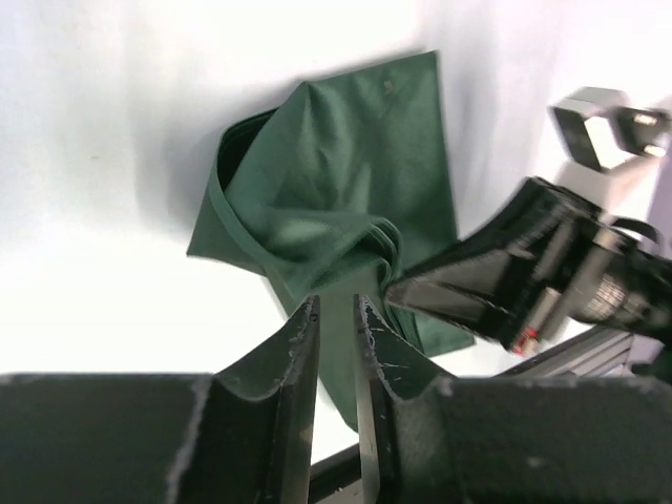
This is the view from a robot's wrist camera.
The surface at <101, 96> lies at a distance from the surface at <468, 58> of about 0.251 m.
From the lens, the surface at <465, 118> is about 0.322 m away.
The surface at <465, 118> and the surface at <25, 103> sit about 0.282 m from each other.
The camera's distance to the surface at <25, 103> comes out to 0.169 m.
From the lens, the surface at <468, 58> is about 0.304 m away.
